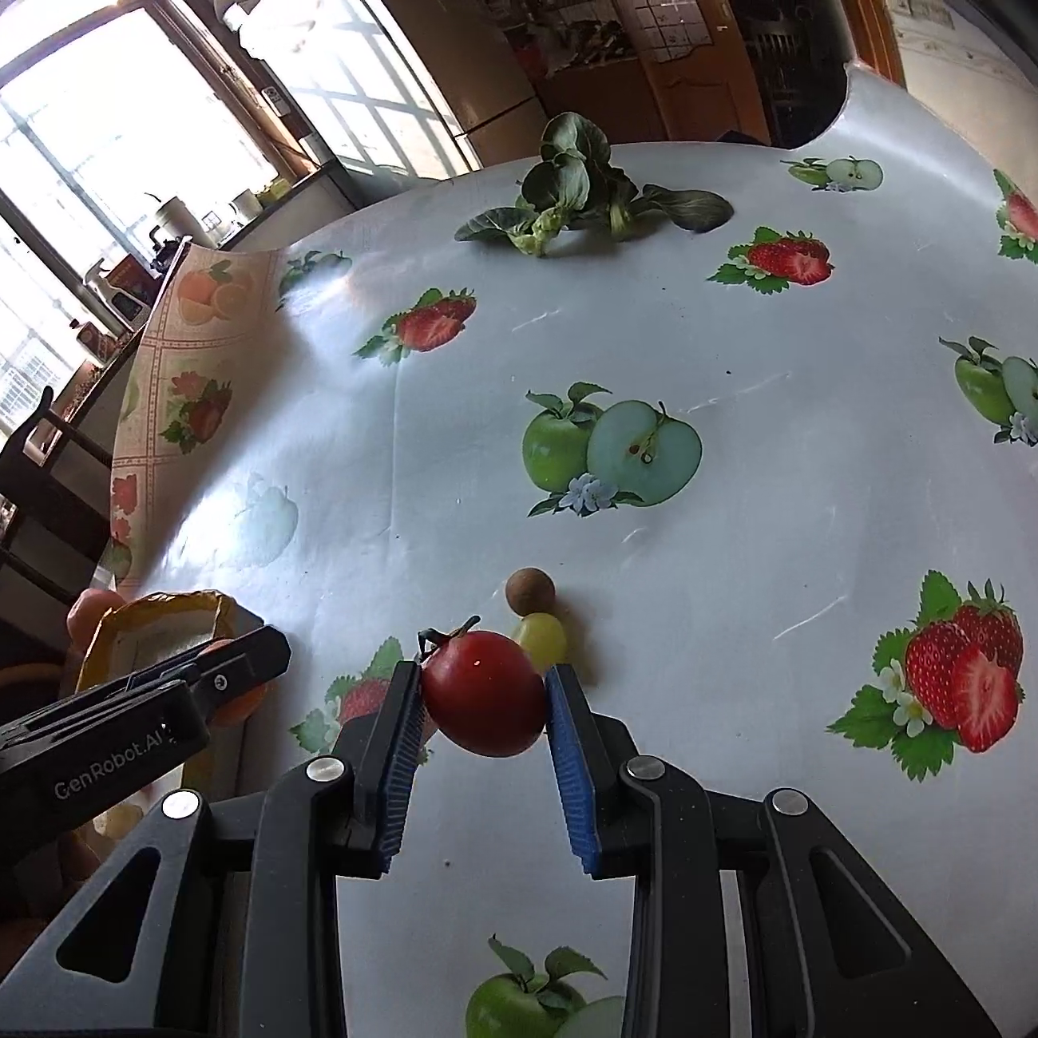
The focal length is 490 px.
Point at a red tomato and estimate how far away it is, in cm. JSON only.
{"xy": [483, 690], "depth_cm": 10.9}
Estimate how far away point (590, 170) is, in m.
0.279
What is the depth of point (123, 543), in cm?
41.0
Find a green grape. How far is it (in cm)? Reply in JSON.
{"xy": [540, 632], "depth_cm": 19.2}
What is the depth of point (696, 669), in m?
0.172
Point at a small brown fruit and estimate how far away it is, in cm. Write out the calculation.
Location: (532, 592)
Endpoints: (505, 595), (554, 586)
Size in the image = √((554 − 505)² + (595 − 586)²) = 50 px
Real size ≈ 2.1 cm
Distance from the camera = focal length × real size ÷ size in the image = 490 × 2.1 ÷ 50 = 20.6 cm
